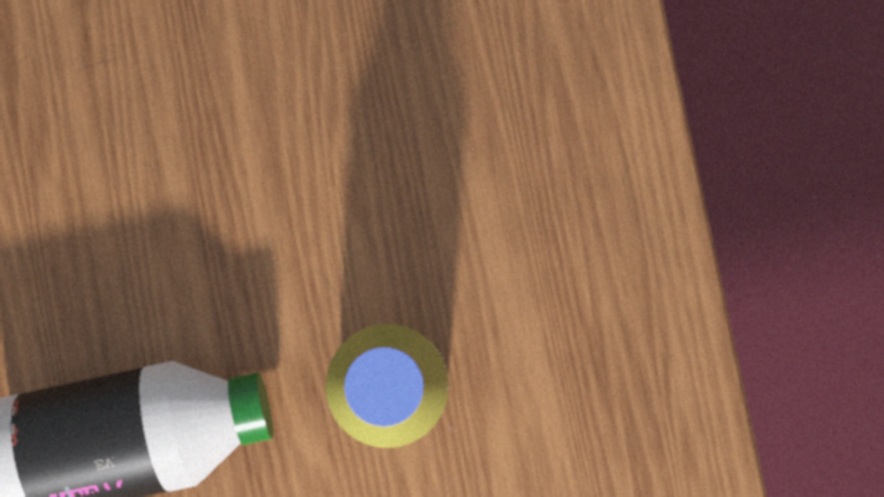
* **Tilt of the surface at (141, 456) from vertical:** 69 deg
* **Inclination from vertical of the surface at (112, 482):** 49 deg
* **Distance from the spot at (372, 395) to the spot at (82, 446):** 5 inches
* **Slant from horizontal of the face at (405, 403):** 0 deg
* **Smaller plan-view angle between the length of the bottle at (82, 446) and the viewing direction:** 77 deg
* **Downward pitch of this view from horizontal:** 85 deg
